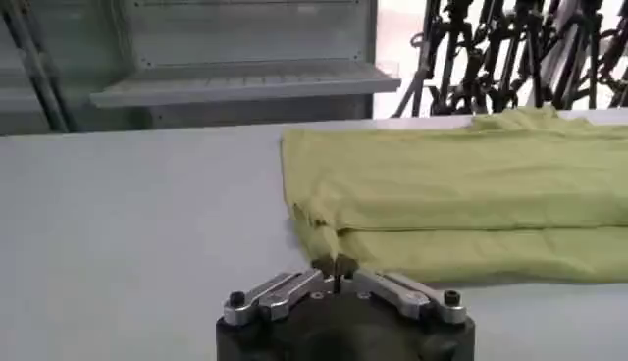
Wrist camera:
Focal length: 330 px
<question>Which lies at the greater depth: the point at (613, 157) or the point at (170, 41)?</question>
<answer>point at (170, 41)</answer>
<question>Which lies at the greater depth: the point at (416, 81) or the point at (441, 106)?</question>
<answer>point at (441, 106)</answer>
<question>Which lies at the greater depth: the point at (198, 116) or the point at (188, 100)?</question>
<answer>point at (198, 116)</answer>
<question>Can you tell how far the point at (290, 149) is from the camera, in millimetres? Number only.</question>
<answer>399</answer>
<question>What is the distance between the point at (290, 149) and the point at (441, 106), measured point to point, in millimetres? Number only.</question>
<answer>924</answer>
